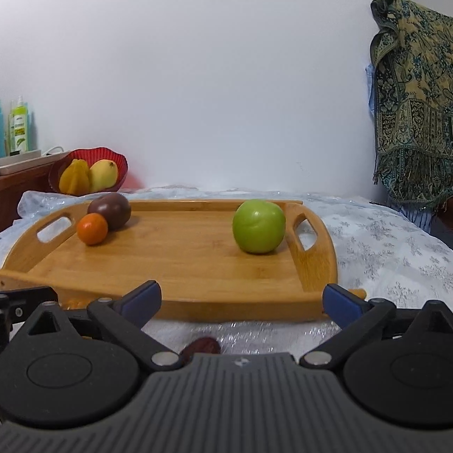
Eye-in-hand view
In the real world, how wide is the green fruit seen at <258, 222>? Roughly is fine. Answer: Roughly 6 centimeters
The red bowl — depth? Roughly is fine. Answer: Roughly 66 centimeters
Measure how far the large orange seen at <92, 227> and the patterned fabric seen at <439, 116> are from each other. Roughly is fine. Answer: Roughly 86 centimeters
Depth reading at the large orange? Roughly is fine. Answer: Roughly 28 centimeters
